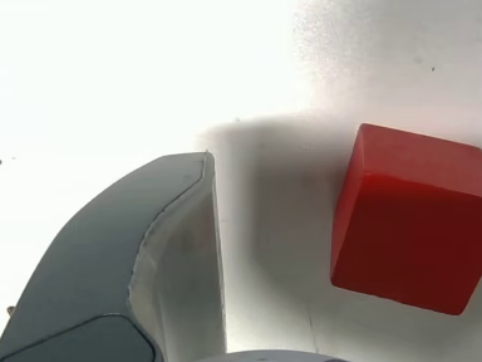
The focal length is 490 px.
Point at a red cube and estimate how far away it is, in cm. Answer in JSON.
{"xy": [417, 219], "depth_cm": 13.5}
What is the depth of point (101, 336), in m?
0.072
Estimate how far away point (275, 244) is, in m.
0.196
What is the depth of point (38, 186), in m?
0.210
